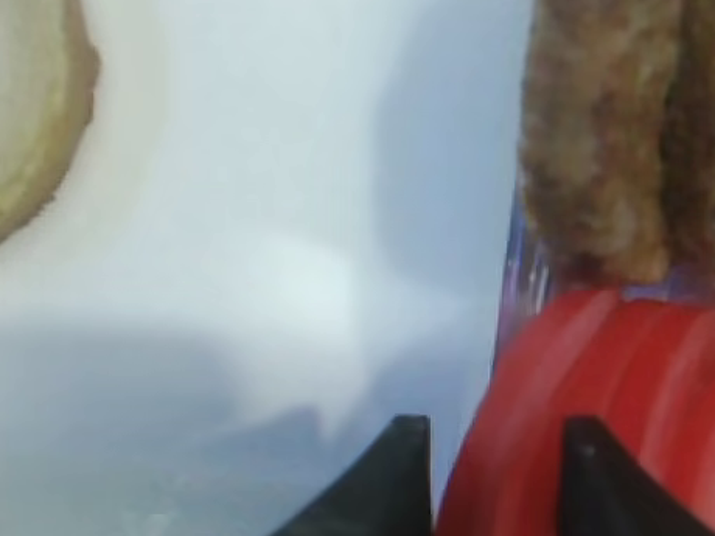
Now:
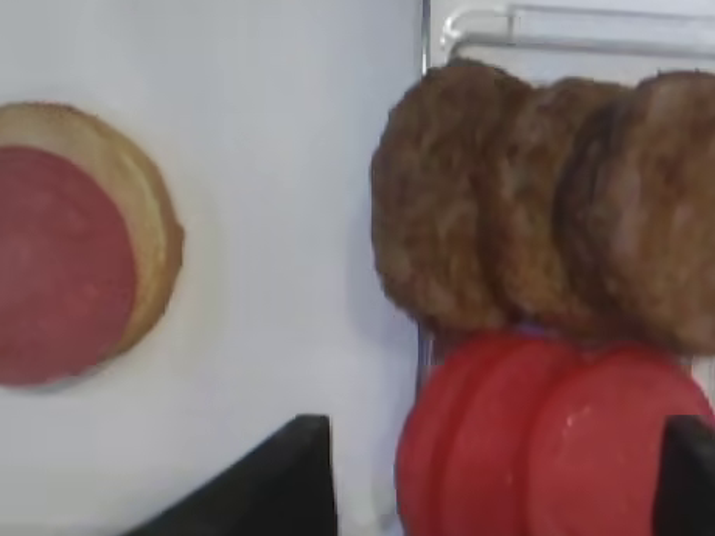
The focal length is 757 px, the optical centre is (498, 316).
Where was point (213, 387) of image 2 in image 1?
[139, 327]
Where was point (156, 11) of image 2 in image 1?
out of view
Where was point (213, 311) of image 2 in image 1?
[144, 201]
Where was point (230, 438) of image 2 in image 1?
[165, 410]
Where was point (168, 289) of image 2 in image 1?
[66, 156]
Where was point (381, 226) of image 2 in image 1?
[552, 68]
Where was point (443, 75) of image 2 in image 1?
out of view
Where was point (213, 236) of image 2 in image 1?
[150, 73]
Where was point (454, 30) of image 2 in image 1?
out of view
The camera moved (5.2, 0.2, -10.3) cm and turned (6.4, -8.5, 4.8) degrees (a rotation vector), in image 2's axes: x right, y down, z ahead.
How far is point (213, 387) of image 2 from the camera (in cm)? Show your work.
Match in image 1: (139, 327)
Lens distortion: small
Corrected for the turn = (139, 327) rotated by (-6.4, 8.5, -4.8) degrees = (271, 433)
Disparity in x = 271 - 213 = 58 px
Pixels from centre = 271 - 498 = -227 px
Depth = (focal length * move right - pixels from centre * move ahead) / disparity = (757 * 5.2 - (-227) * (-10.3)) / 58 = (3936.4 - 2338.1) / 58 = 1598.3 / 58 = 27.6 cm
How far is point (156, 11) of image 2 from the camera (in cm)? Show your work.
Match in image 1: out of view, so can't triangulate
Depth: about 28.2 cm
